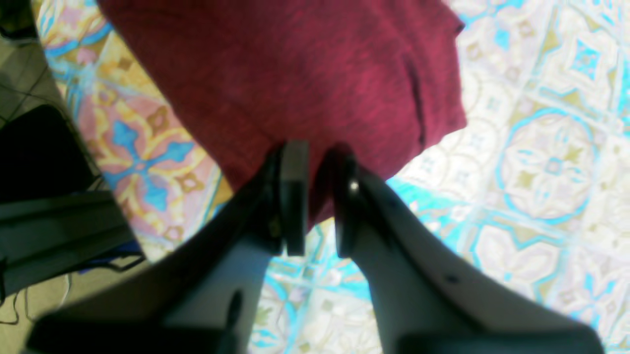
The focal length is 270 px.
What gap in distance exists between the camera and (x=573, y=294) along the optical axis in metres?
0.209

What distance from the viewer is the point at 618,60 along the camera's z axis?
20.5 centimetres

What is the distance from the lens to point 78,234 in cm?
23.7

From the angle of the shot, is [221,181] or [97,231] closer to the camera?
[221,181]

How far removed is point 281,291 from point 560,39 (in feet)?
0.903

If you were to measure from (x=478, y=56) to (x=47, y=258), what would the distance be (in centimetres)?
35.4

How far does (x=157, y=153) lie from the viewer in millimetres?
172

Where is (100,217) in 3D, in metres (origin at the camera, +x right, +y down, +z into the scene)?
(-0.216, 0.040, 0.270)

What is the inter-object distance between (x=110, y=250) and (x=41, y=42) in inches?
7.87

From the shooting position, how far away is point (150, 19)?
0.153m

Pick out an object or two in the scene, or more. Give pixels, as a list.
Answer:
- t-shirt (306, 83)

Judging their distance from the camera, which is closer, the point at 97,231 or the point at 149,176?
the point at 149,176

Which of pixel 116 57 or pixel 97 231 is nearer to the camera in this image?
pixel 116 57

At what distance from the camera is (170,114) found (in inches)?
6.78

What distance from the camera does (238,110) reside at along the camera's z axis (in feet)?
0.514

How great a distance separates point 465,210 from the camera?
0.197 m

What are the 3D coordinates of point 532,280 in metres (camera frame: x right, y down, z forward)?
(0.167, 0.079, 0.205)

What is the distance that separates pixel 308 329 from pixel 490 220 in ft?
0.507
